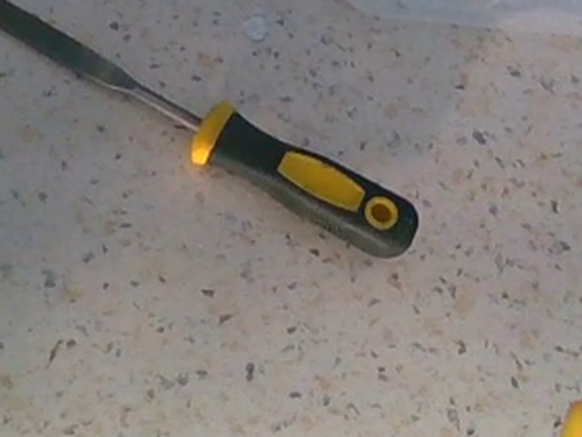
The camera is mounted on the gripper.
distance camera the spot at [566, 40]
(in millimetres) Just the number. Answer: 261
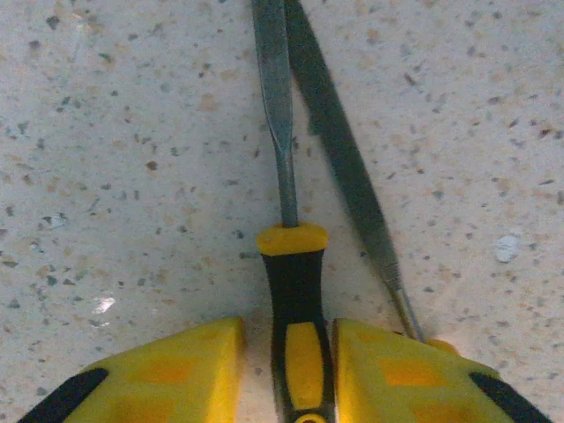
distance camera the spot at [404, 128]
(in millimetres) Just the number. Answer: 87
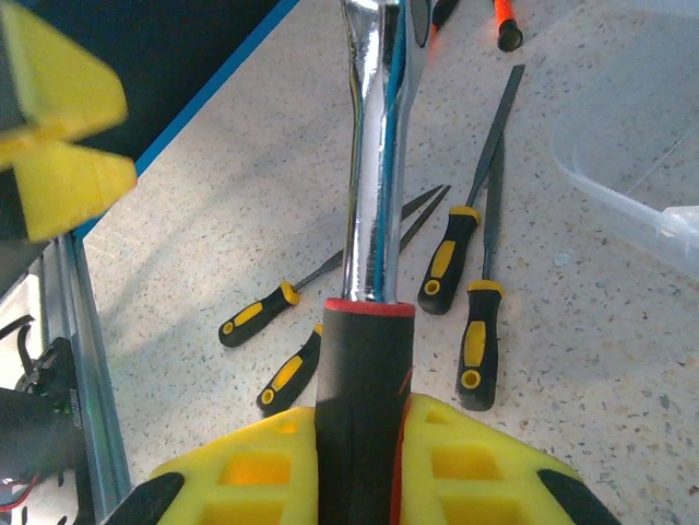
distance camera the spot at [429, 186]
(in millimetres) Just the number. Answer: 267
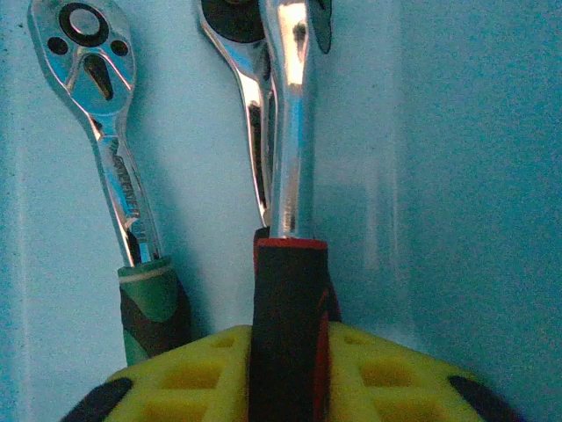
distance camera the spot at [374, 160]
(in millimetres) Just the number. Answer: 113
